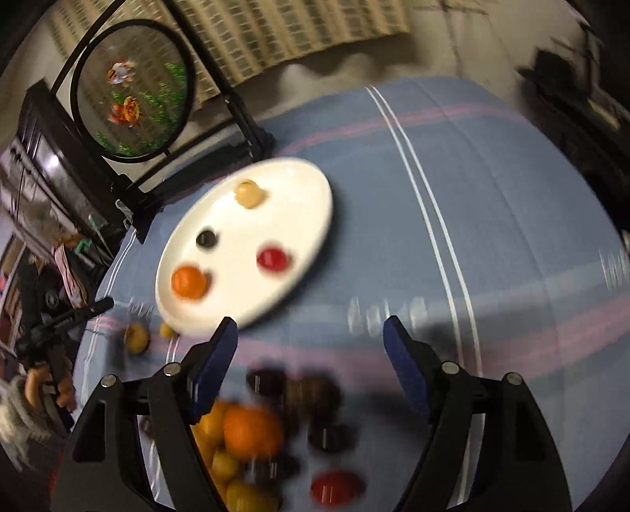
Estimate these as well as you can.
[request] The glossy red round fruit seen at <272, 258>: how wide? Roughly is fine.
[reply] 3 centimetres
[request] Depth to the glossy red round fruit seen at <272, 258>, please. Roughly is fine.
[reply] 22 centimetres
